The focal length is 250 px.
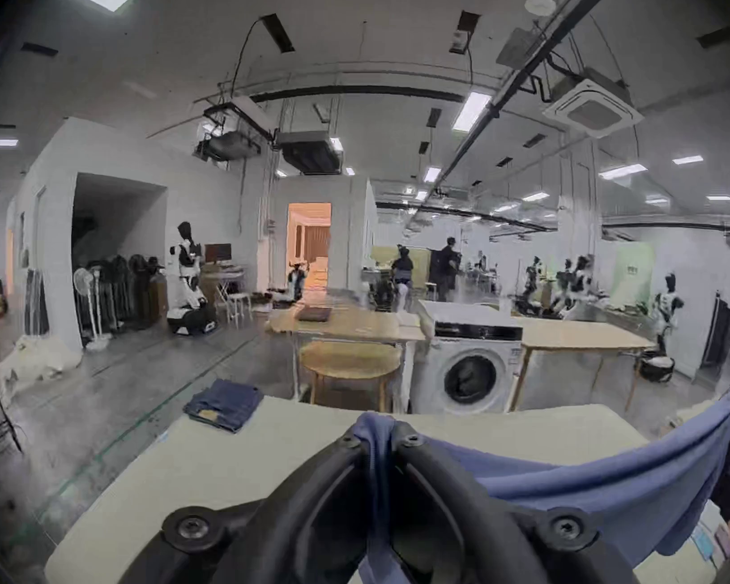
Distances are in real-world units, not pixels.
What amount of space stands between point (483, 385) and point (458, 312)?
1.635 ft

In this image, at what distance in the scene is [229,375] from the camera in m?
2.151

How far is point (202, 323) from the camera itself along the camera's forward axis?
301.4 centimetres

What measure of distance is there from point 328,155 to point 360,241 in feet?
7.250

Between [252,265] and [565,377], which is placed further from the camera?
[252,265]

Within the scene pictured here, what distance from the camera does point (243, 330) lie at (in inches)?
138.26

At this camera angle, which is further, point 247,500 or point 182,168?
point 182,168

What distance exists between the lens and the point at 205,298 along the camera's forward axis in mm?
3200

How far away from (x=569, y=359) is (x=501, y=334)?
2871mm

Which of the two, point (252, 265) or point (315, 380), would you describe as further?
point (252, 265)

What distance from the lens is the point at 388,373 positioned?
1595mm

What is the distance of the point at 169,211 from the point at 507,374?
17.506 feet

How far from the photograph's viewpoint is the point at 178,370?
81.50 inches

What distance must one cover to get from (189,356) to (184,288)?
1078 mm

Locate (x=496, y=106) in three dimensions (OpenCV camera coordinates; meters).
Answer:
(1.930, -2.861, 2.879)

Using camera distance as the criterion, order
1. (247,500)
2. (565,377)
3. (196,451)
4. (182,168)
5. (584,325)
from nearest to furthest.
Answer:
1. (247,500)
2. (196,451)
3. (584,325)
4. (565,377)
5. (182,168)

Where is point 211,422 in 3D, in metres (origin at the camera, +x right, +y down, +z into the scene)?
(-0.547, 0.446, 0.714)

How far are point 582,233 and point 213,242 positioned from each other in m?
8.705

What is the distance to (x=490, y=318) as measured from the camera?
144.8 cm

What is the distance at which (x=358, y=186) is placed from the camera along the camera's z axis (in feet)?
19.718

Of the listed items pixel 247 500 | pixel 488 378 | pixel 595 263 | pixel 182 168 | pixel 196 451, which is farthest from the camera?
pixel 595 263

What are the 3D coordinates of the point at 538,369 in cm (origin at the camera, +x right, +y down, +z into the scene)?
(219.1, 94.9, 262.5)

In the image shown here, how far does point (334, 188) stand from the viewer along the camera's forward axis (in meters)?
6.015
